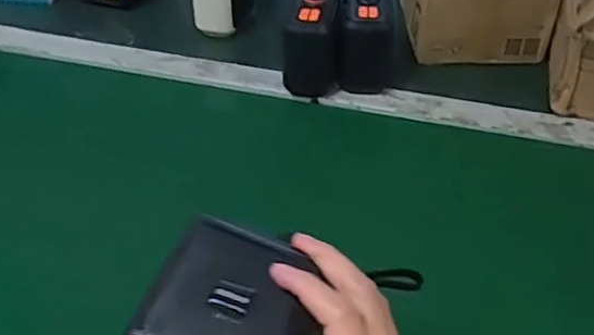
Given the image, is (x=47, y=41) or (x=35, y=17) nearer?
(x=47, y=41)

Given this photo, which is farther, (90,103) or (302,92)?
(90,103)

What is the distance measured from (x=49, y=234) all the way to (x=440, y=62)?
783mm

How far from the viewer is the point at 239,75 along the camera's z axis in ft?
2.495

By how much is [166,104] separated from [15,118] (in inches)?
10.30

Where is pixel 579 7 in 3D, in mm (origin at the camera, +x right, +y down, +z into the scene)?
(278, -158, 625)

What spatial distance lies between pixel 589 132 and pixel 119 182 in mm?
820

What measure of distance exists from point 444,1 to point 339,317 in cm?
49.3

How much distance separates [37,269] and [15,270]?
0.036 meters

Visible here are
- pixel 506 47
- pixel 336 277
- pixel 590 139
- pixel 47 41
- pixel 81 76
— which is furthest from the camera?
pixel 81 76

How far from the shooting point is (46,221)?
1172mm

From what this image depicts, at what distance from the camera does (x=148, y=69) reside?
75.2 centimetres

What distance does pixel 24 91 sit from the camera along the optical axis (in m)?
1.110

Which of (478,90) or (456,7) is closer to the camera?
(456,7)

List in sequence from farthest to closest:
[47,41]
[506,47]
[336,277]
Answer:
[47,41] > [506,47] > [336,277]

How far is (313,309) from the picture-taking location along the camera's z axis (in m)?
0.314

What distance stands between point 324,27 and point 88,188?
26.84 inches

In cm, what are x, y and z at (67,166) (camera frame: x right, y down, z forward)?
(-40.9, -0.1, 116.4)

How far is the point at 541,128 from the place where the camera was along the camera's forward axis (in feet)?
2.205

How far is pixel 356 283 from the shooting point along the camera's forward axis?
1.106 feet

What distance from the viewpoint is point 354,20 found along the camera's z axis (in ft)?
2.180

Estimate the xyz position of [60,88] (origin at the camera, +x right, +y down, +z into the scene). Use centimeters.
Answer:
(-40.4, -13.5, 111.2)

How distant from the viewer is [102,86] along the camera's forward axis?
3.647ft
